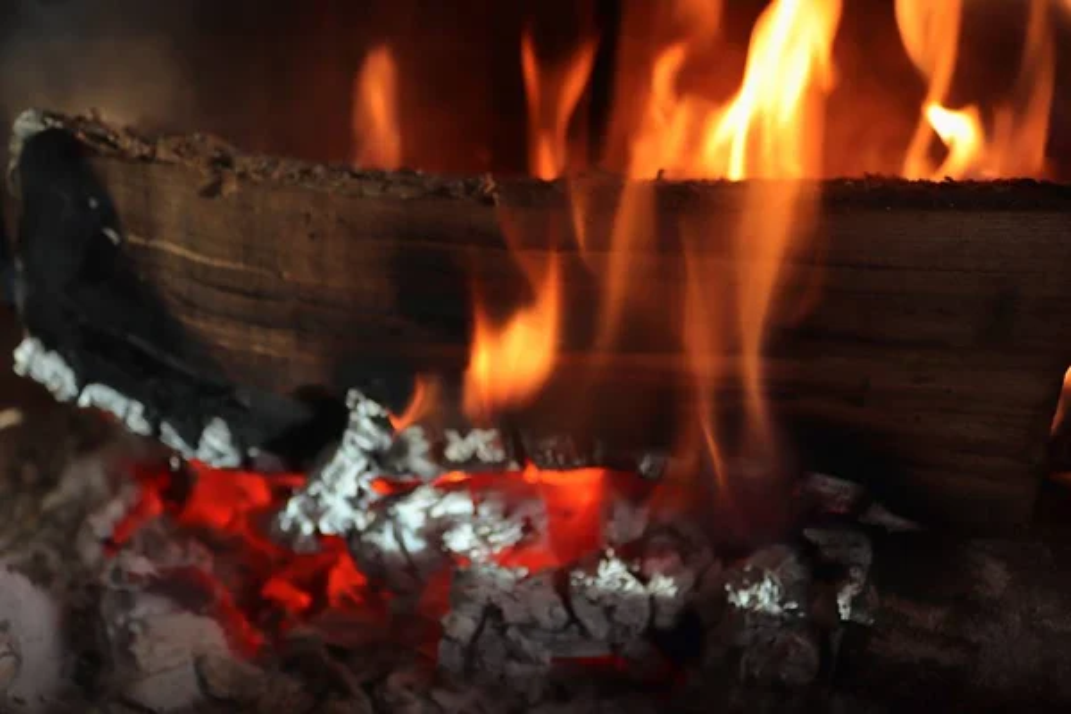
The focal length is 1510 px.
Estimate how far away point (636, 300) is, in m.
0.420
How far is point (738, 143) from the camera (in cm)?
49.6
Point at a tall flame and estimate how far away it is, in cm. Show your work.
Position in the image: (514, 350)
Edge pixels: (475, 418), (557, 257)
Span in the image = sqrt((557 - 475)**2 + (418 - 257)**2) = 181 px
Physical span ~ 5.2 cm
Distance from the camera = focal length * physical span / span in the image = 1510 * 5.2 / 181 = 43.4 cm
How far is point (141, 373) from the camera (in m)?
0.478
